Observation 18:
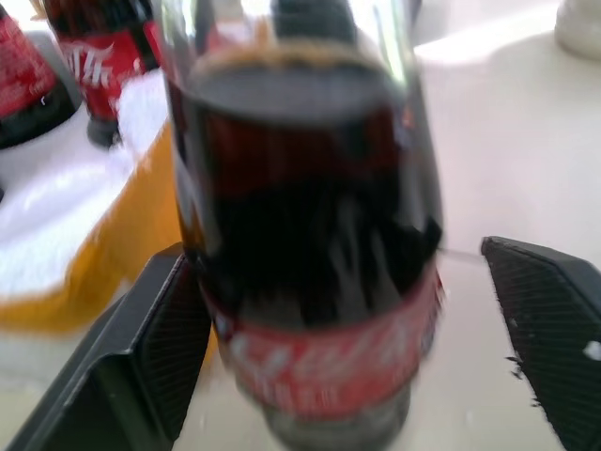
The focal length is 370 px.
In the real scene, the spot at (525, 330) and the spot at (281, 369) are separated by 53 millimeters, point to point.
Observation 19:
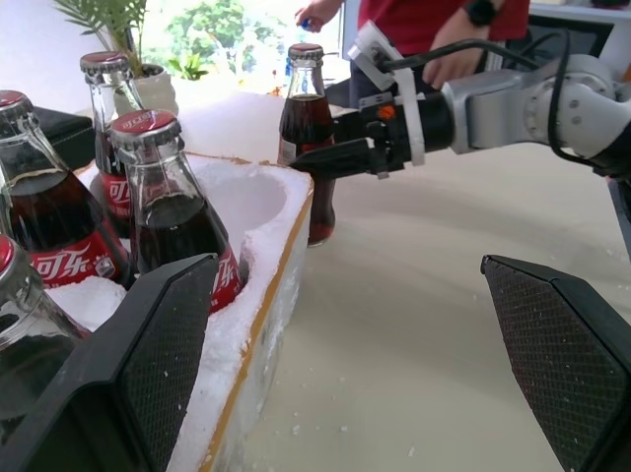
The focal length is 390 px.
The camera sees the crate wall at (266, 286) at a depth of 206 millimeters.
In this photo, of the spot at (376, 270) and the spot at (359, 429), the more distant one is the spot at (376, 270).
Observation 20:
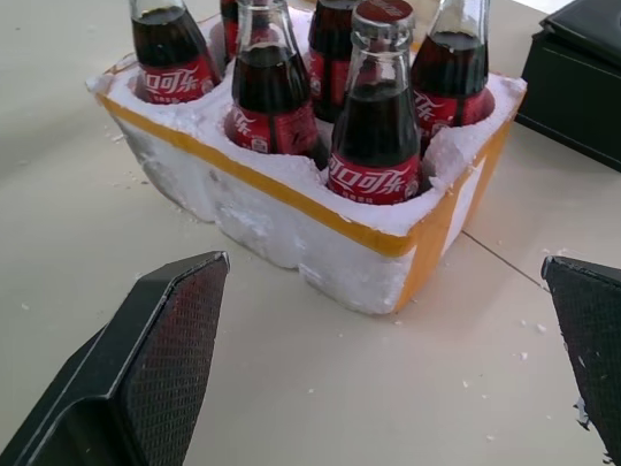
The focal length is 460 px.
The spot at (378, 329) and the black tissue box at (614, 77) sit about 289 millimeters from each other.
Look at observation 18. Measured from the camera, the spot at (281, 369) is 66 millimeters away.
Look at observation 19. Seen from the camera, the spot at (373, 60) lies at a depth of 323 millimeters.
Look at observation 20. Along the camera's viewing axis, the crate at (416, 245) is 239 millimeters out.
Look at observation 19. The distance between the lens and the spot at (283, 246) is 230 millimeters.
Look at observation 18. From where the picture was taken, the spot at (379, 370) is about 70 millimeters away.
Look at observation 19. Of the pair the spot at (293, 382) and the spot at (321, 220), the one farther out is the spot at (321, 220).
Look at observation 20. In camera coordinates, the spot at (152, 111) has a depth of 288 millimeters.
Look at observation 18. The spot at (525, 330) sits 78 millimeters from the camera.
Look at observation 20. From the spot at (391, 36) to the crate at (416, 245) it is 103 millimeters.
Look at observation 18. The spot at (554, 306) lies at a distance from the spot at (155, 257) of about 77 millimeters.
